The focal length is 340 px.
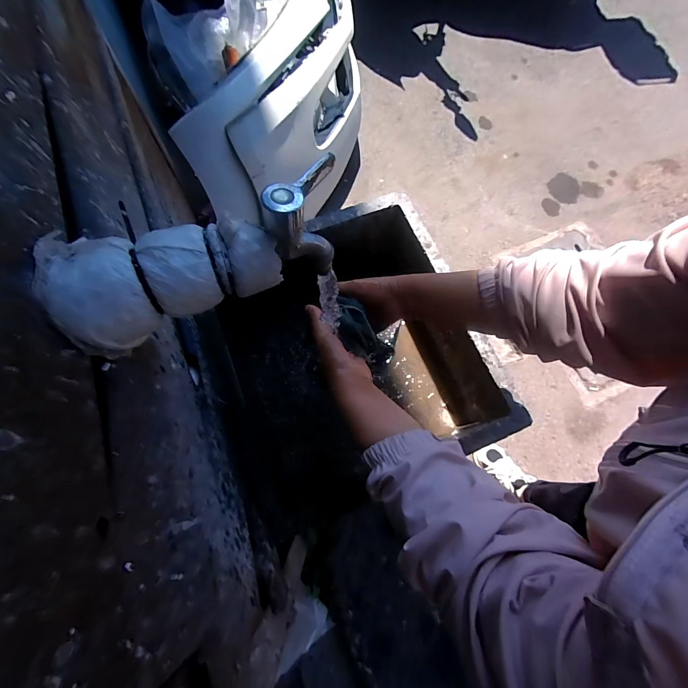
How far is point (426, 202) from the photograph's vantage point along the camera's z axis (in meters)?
1.365

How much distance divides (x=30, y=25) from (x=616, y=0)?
2.727 meters

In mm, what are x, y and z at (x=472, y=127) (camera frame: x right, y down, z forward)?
(578, -973, 1530)

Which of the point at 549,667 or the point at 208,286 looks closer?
the point at 549,667

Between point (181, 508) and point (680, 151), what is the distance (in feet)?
7.624

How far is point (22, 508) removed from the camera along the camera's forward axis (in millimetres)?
143

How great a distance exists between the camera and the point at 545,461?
1102mm

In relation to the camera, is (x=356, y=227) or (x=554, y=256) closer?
(x=554, y=256)

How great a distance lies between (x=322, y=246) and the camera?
278 mm

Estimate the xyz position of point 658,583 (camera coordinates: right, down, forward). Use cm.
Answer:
(11.7, 8.9, 12.6)

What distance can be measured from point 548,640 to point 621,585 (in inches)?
2.55

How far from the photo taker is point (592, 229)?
1368 mm

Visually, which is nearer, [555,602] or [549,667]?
[549,667]

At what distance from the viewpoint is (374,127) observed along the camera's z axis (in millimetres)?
1510

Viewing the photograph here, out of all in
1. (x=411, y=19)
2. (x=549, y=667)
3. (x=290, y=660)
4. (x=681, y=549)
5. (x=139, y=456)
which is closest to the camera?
(x=681, y=549)

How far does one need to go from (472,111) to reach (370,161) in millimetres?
570

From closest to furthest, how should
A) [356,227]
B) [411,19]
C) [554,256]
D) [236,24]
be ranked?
[554,256], [356,227], [236,24], [411,19]

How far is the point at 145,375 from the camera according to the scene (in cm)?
26.3

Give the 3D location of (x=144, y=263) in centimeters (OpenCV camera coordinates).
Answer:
(-12.6, -5.1, 21.6)

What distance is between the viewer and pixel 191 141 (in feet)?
3.336

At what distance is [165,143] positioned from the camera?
991mm

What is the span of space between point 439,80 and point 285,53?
34.65 inches

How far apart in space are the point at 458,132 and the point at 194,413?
1.669 meters
